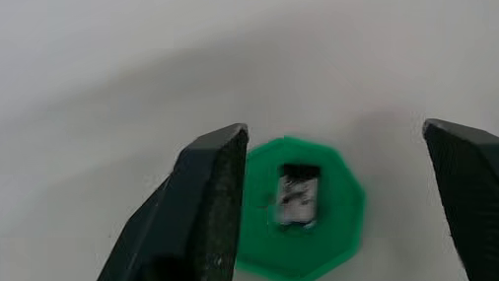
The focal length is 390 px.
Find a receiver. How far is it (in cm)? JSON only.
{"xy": [297, 195], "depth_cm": 12.4}
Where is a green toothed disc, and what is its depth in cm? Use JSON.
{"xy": [328, 230], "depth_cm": 11.9}
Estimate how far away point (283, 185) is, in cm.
12.6
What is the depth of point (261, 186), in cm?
13.1
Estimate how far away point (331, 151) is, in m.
0.136
